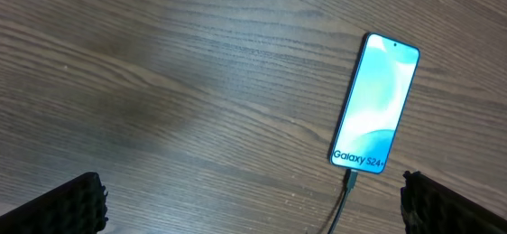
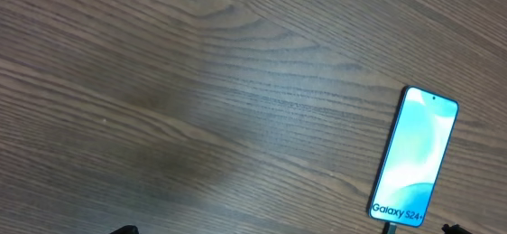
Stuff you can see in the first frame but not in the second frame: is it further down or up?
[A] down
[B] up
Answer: A
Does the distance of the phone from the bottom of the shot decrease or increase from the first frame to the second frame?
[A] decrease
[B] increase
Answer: A
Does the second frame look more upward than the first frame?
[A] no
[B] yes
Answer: B
